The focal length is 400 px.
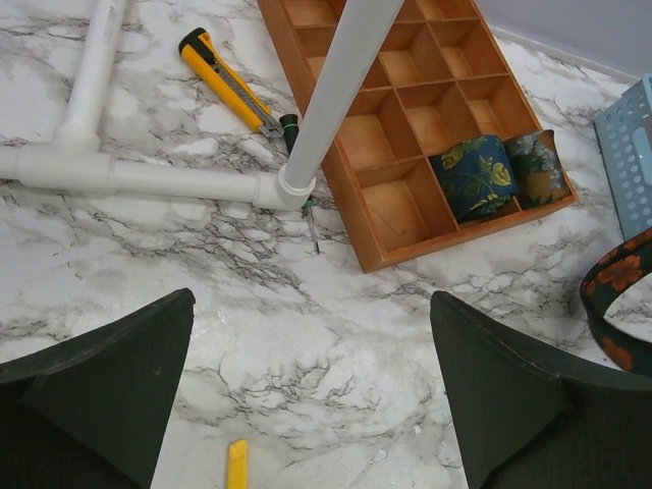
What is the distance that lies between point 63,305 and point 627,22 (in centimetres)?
78.9

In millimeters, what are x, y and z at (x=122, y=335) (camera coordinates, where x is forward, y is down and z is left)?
(99, 22, 52)

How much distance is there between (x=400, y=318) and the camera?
1.281 ft

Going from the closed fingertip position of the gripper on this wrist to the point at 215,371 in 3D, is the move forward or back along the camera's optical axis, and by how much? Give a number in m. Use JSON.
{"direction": "forward", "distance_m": 0.179}

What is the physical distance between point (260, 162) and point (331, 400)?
23.6 centimetres

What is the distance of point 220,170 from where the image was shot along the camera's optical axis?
15.13 inches

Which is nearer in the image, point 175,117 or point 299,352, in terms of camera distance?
point 299,352

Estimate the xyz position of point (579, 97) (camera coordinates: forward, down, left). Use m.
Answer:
(0.580, -0.224, -0.367)

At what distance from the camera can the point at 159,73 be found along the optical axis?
0.398 meters

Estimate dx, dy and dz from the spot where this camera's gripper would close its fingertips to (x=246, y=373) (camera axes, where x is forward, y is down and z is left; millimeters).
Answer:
(185, 85, 63)

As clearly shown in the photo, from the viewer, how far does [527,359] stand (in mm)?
84

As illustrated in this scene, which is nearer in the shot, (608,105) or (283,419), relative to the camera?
(283,419)

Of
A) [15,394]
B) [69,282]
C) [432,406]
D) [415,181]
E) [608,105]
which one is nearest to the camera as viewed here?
[15,394]

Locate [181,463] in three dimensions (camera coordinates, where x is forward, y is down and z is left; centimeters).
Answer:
(30.1, 16.3, 11.2)

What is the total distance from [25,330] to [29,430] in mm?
295

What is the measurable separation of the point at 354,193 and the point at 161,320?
267mm

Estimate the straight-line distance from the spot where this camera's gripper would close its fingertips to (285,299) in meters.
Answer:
0.219

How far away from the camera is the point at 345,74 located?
223mm

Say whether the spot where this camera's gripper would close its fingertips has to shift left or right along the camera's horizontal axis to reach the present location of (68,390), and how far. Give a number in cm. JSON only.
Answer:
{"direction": "left", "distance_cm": 4.5}

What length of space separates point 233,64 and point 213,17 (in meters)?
0.064

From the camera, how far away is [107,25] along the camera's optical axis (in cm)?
37.0

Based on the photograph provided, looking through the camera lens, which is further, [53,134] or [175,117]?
[175,117]

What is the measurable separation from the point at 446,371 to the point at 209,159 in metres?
0.323

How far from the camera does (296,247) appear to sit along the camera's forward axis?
0.383m

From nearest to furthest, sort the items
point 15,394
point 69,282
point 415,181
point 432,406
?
1. point 15,394
2. point 69,282
3. point 432,406
4. point 415,181

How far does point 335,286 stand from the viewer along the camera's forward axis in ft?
1.251

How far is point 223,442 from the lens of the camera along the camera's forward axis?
1.030 feet
